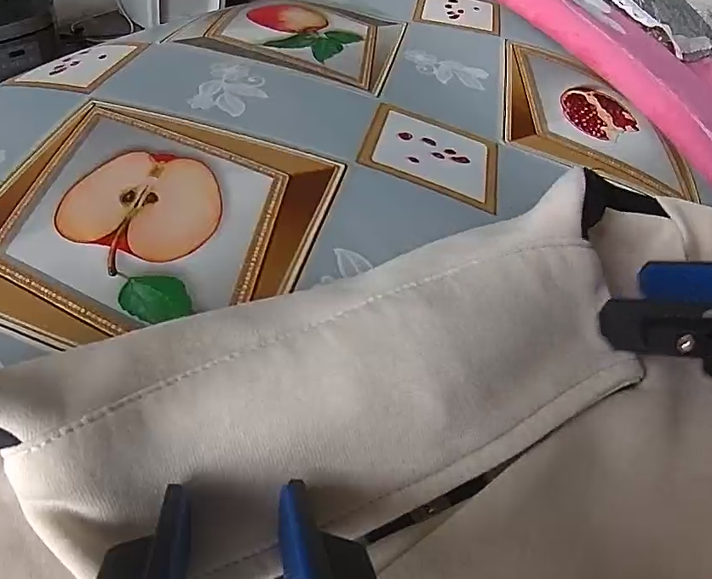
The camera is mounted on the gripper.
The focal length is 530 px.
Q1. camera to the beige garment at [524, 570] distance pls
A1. 11.8 cm

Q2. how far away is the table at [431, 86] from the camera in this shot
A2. 31.3 cm

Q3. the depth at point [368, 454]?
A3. 12.0 cm

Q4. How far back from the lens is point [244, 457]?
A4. 10.9 cm

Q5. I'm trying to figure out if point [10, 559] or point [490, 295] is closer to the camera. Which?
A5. point [10, 559]

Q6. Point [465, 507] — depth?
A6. 12.5 cm

